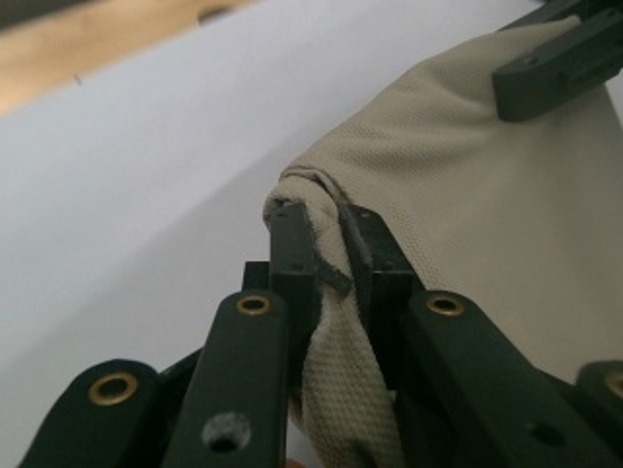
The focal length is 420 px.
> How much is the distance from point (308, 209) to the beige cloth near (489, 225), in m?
0.069
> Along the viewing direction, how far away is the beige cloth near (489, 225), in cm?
14.1
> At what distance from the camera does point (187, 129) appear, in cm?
22.6
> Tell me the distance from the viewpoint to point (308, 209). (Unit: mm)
104
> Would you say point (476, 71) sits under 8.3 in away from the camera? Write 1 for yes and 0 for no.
1
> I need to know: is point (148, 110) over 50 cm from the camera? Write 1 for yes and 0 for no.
0
